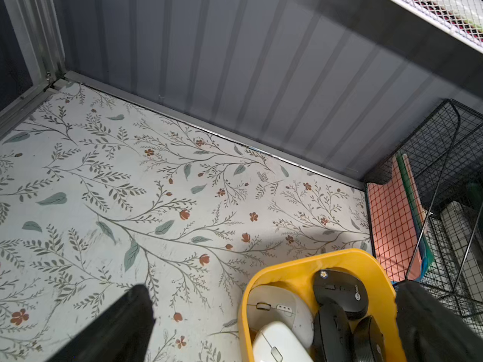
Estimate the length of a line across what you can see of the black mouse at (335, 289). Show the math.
Real span ≈ 9.1 cm
Opposite edges: (314, 279), (368, 305)
Span in the image = √((368 - 314)² + (305 - 279)²) = 60 px
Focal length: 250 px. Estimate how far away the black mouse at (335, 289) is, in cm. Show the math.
Distance from the camera = focal length × real span / span in the image = 250 × 9.1 / 60 = 37.9 cm
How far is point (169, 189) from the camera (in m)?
0.424
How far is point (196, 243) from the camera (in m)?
0.389
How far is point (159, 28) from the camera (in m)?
0.444
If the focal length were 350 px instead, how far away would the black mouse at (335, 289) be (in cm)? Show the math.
Distance from the camera = focal length × real span / span in the image = 350 × 9.1 / 60 = 53.1 cm
